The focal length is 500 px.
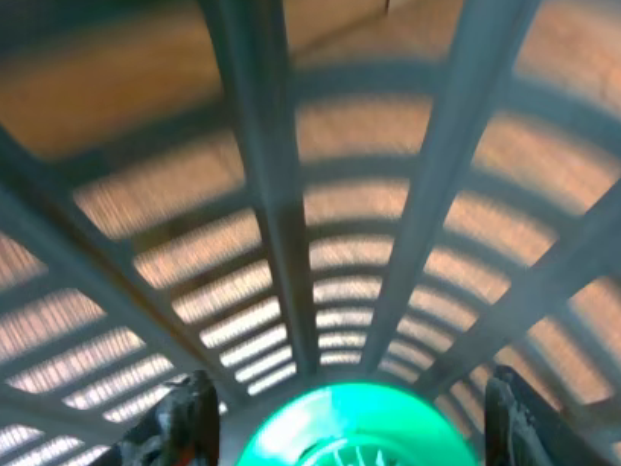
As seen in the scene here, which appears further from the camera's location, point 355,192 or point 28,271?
point 355,192

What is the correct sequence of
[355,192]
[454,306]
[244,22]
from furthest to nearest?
[454,306]
[355,192]
[244,22]

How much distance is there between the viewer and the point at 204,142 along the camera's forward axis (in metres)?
0.077

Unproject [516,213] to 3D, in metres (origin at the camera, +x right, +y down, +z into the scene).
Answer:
(0.043, -0.004, 0.098)

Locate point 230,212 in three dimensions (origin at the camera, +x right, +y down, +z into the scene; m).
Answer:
(-0.015, -0.004, 0.095)

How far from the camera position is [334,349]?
0.198 meters

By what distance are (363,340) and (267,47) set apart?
14.0 centimetres

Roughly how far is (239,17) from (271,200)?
4.1 centimetres

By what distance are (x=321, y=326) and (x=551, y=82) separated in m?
0.119

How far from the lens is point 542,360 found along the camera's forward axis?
12.0 cm

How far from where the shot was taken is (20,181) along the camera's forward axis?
0.068 meters

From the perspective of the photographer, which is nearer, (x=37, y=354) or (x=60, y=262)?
(x=60, y=262)

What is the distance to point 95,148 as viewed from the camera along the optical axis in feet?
0.227

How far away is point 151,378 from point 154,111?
0.319 ft

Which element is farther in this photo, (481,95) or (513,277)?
(513,277)

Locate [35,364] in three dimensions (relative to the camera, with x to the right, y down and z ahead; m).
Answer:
(-0.056, 0.027, 0.109)

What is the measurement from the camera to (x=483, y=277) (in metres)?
0.119

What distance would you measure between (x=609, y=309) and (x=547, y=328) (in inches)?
0.87

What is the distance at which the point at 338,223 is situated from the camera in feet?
0.375

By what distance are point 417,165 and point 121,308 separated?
2.64 inches

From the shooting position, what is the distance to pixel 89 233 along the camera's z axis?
8.3 cm

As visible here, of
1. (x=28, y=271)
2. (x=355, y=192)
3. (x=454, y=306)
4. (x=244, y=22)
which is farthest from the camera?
(x=454, y=306)

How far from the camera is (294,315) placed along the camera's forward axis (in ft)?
0.505
